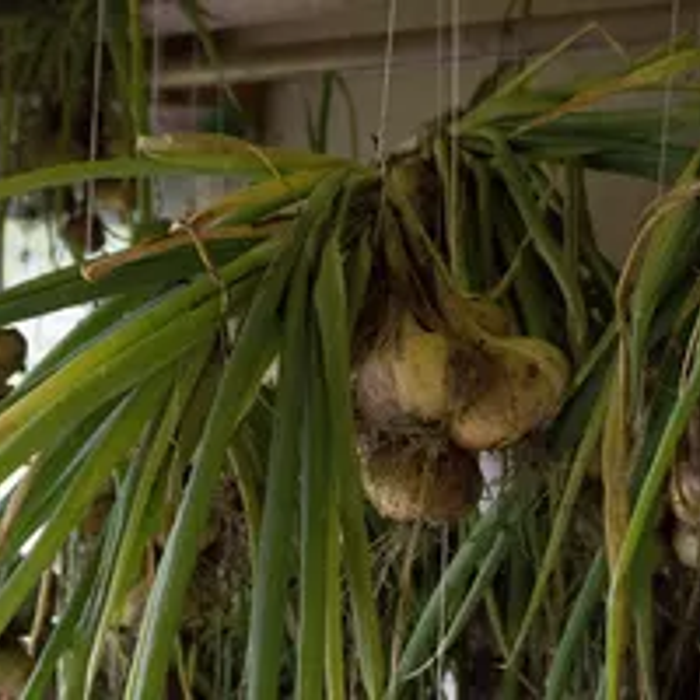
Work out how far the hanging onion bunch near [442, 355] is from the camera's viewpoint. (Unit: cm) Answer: ~156.6 centimetres.
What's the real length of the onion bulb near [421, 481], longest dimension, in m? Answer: ~0.076 metres.
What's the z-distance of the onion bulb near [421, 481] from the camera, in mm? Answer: ~1663 millimetres.
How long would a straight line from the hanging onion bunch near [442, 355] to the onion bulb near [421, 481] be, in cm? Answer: ~12.6 centimetres.
